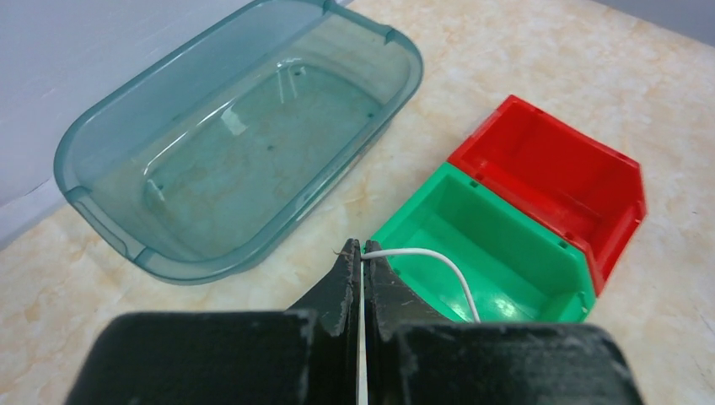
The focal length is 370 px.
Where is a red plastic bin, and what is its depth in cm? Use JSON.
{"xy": [572, 181], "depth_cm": 39.1}
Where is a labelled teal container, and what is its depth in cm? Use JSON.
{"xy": [204, 156], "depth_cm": 44.1}
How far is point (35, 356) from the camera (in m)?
0.331
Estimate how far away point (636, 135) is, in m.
0.455
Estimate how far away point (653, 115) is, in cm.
47.2
